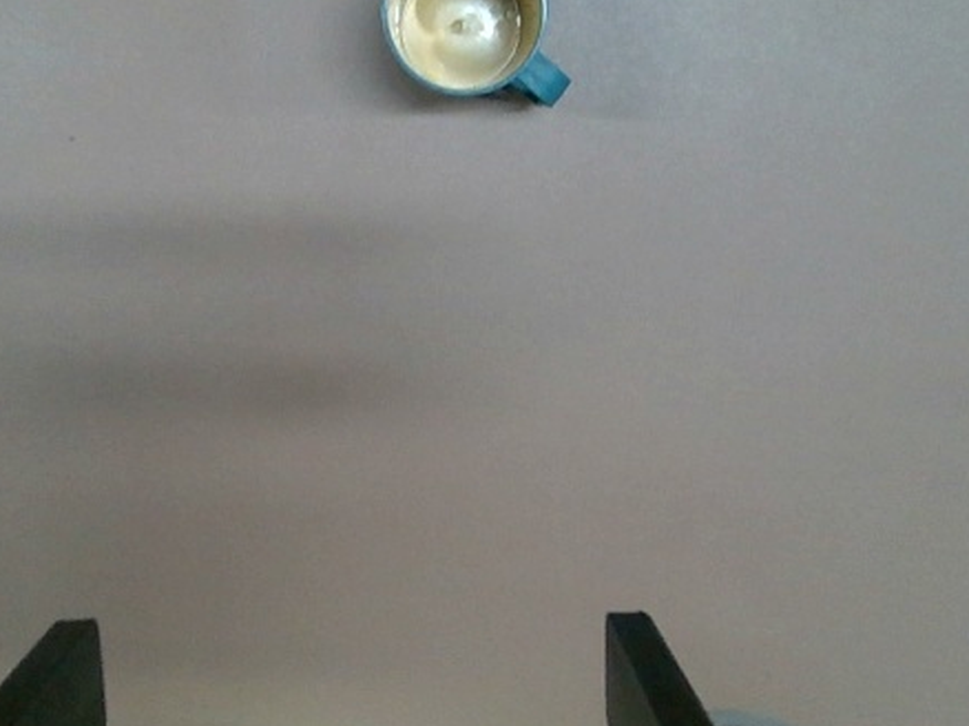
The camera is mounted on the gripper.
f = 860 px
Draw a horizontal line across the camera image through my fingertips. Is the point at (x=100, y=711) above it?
No
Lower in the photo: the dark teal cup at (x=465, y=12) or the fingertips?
The fingertips
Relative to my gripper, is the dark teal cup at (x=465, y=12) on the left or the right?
Right
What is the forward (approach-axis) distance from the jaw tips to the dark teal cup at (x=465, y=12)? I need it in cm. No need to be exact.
38 centimetres
